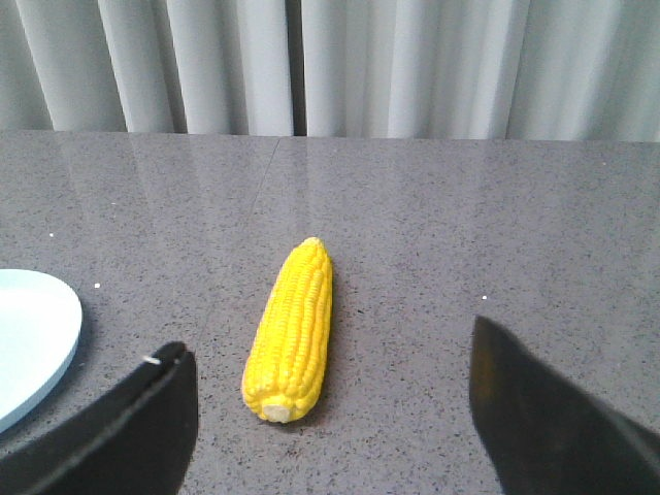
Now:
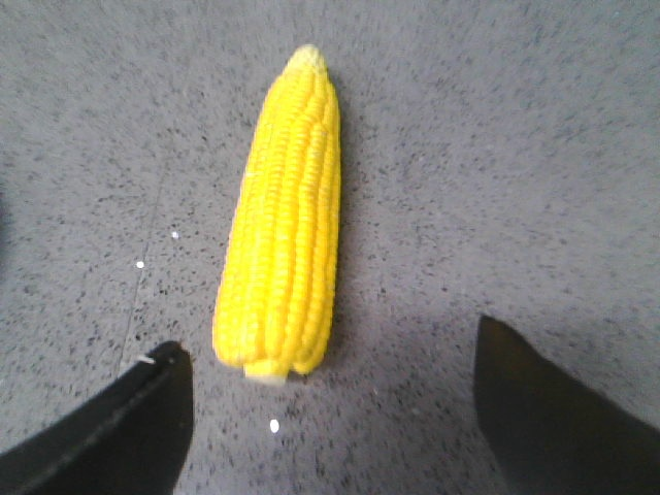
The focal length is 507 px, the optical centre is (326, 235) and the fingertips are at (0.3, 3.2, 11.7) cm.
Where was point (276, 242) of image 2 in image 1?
[289, 324]
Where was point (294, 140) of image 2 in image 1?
[303, 276]
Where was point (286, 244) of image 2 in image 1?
[295, 325]
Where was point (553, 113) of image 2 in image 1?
[474, 283]
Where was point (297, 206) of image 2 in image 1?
[303, 308]
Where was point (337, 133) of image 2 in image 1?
[330, 279]
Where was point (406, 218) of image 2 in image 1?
[376, 337]
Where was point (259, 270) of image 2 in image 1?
[277, 338]
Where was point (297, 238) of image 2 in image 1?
[302, 323]
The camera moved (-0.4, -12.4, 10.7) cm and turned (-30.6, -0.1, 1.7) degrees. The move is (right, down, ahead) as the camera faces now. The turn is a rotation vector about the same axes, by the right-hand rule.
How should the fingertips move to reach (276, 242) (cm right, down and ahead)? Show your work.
In image 1: (289, 324)
Lens distortion: small
Corrected for the turn = (289, 324) rotated by (30.6, 0.1, -1.7) degrees = (287, 45)
Parallax in y = 45 - 242 = -197 px
Pixels from centre = 45 - 235 = -190 px
Depth = (focal length · move down - pixels from centre · move ahead) / parallax = (507 · (-12.4) - (-190) · 10.7) / (-197) = (-6286.8 - (-2033)) / (-197) = -4253.8 / (-197) = 21.6 cm
Right of the camera = (x - centre x) · depth / focal length = (276 - 326) · 21.6 / 507 = -2.1 cm
Down from the camera = (y - centre y) · depth / focal length = (242 - 235) · 21.6 / 507 = 0.3 cm
Offset = (right, down, depth) - fingertips = (-2.1, 0.3, 21.6) - (0.3, 3.2, 11.7) = (-2.4, -2.9, 9.9) cm
Between the fingers? no
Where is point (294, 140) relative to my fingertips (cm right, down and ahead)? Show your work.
In image 1: (303, 276)
Lens distortion: small
Corrected for the turn = (303, 276) rotated by (30.6, 0.1, -1.7) degrees = (298, -11)
Parallax in y = -11 - 140 = -151 px
Pixels from centre = -11 - 235 = -246 px
Depth = (focal length · move down - pixels from centre · move ahead) / parallax = (507 · (-12.4) - (-246) · 10.7) / (-151) = (-6286.8 - (-2632.2)) / (-151) = -3654.6 / (-151) = 24.2 cm
Right of the camera = (x - centre x) · depth / focal length = (294 - 326) · 24.2 / 507 = -1.5 cm
Down from the camera = (y - centre y) · depth / focal length = (140 - 235) · 24.2 / 507 = -4.5 cm
Offset = (right, down, depth) - fingertips = (-1.5, -4.5, 24.2) - (0.3, 3.2, 11.7) = (-1.8, -7.7, 12.5) cm
Between the fingers? no
